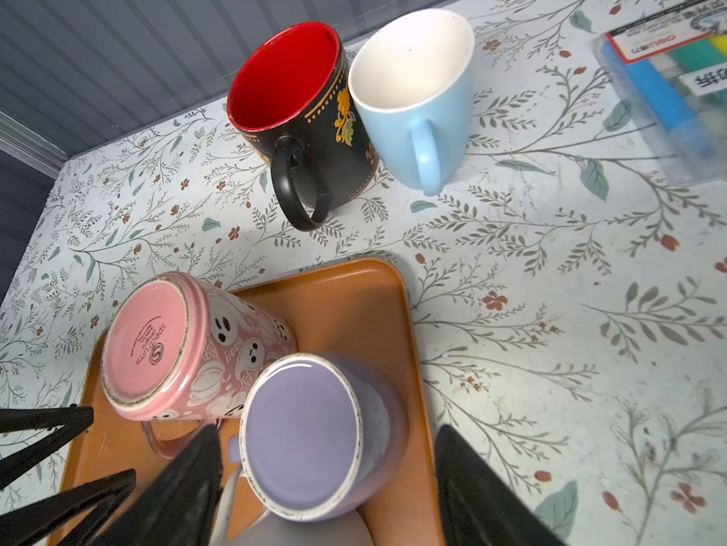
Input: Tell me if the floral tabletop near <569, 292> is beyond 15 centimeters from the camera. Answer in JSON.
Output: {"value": true}
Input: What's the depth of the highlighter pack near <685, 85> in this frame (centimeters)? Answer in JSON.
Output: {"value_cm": 23.2}
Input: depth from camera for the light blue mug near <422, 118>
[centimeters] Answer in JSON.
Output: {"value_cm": 19.6}
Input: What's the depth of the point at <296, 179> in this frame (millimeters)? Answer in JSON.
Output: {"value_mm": 251}
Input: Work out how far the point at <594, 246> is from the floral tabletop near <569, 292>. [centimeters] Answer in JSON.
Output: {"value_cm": 3.6}
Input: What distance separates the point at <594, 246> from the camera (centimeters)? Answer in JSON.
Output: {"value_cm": 23.3}
